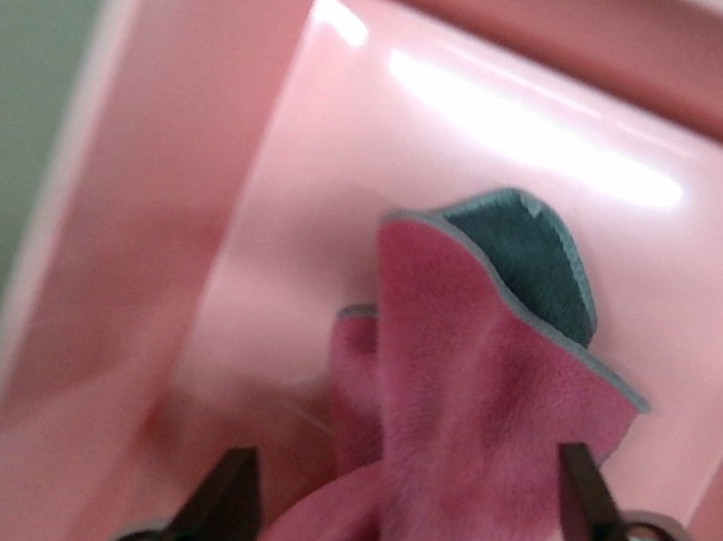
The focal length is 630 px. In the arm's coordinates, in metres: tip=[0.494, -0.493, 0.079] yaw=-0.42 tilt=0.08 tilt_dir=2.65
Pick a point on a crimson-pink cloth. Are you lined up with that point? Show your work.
Crimson-pink cloth: pixel (459, 393)
Where the gripper would land: (427, 401)
Offset right in the picture ≈ 0.010 m
Offset up in the picture ≈ -0.001 m
Picture right, in the arm's axes = (cos(yaw), sin(yaw)) = (cos(-0.42), sin(-0.42)) = (0.913, -0.408)
Picture up, in the arm's axes = (-sin(yaw), cos(yaw)) = (0.408, 0.913)
Move = offset right × picture right + offset up × picture up = 0.010 × (0.913, -0.408) + (-0.001) × (0.408, 0.913) = (0.009, -0.005) m
Goal = tip + move = (0.494, -0.493) + (0.009, -0.005) = (0.503, -0.498) m
Length of the move = √(0.009² + (-0.005)²) = 0.010 m
Lined up (within 0.02 m)? 0.010 < 0.02, so yes
